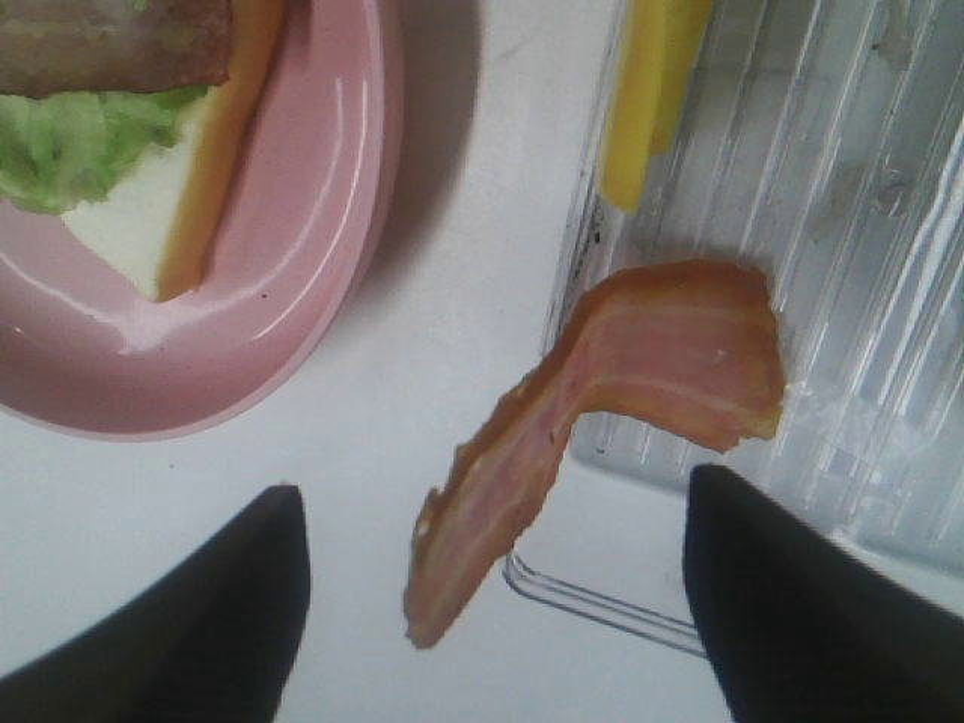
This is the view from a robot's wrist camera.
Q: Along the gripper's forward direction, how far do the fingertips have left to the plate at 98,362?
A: 0.127 metres from the fingertips.
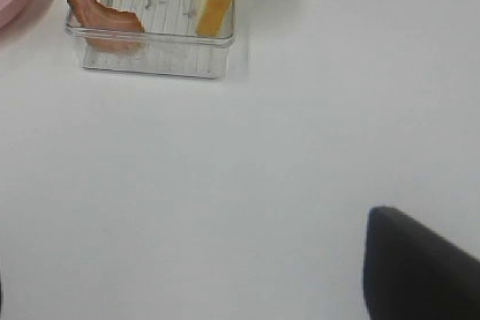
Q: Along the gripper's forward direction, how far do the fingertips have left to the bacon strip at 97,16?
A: 0.356 metres from the fingertips.
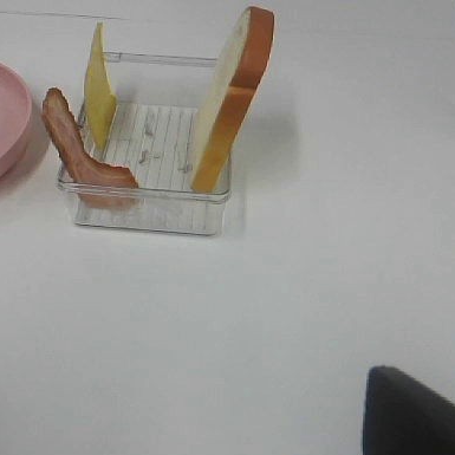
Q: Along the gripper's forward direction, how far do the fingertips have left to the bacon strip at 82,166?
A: 0.358 metres from the fingertips.
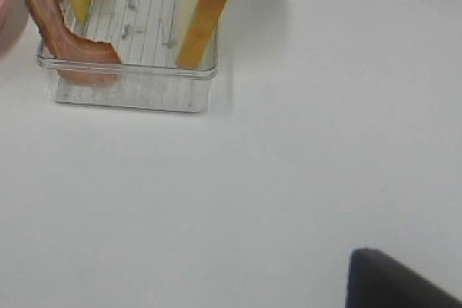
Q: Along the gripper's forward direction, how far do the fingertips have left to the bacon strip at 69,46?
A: 0.356 metres from the fingertips.
